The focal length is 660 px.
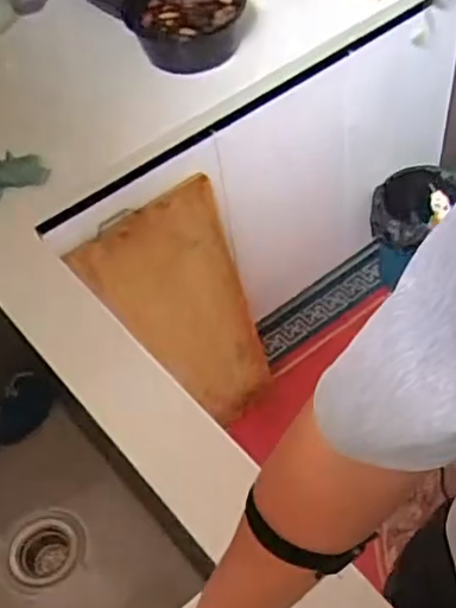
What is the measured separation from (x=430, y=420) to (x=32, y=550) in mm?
914

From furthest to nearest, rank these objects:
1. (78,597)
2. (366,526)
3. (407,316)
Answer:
(78,597)
(366,526)
(407,316)

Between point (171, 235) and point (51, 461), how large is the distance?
55.3 centimetres

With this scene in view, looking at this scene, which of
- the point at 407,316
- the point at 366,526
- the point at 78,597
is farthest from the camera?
the point at 78,597

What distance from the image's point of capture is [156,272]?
1465 mm

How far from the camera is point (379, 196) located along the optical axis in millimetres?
1930

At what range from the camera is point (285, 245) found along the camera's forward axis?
2000 millimetres

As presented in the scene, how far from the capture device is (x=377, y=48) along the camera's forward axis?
164.2cm

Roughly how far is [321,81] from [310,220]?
1.543 feet

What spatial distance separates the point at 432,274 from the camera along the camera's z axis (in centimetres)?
35.5

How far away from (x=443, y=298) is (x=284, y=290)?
1.778 metres

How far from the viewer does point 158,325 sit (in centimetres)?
154.5

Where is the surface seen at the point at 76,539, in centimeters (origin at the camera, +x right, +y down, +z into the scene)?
(-24.5, 38.0, 103.7)

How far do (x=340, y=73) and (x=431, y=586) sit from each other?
1247 millimetres

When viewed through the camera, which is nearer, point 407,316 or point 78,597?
point 407,316

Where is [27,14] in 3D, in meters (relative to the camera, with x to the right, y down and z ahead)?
(-0.458, -0.653, 1.726)

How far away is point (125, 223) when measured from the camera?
135.8 cm

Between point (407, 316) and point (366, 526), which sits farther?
point (366, 526)

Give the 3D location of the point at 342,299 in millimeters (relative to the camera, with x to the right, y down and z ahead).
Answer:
(361, -8, 2088)

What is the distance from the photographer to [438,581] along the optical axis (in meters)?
0.707

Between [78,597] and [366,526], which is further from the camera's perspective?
[78,597]

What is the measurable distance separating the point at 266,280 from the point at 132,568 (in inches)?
45.38

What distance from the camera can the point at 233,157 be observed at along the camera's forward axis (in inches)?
61.55
